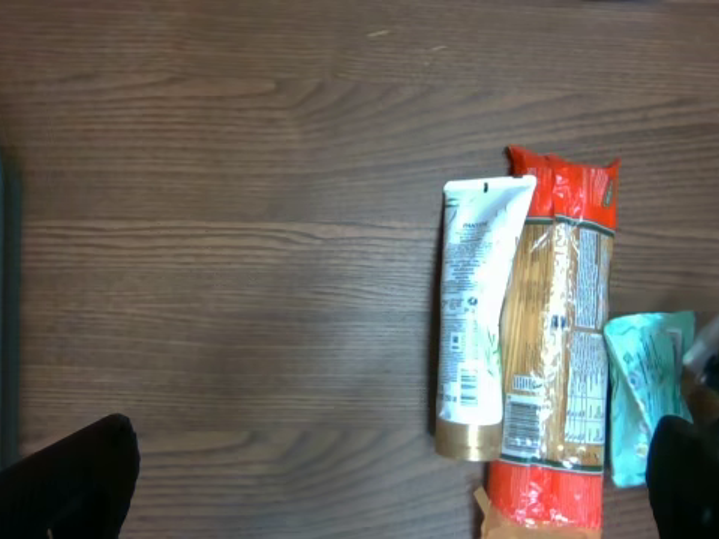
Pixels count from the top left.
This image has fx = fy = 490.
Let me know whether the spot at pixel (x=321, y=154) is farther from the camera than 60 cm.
No.

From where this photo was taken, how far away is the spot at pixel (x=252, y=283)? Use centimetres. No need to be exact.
39 cm.

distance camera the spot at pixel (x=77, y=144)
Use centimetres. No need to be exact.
40 cm.

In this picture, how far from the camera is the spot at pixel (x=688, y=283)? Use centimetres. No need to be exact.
40 cm.

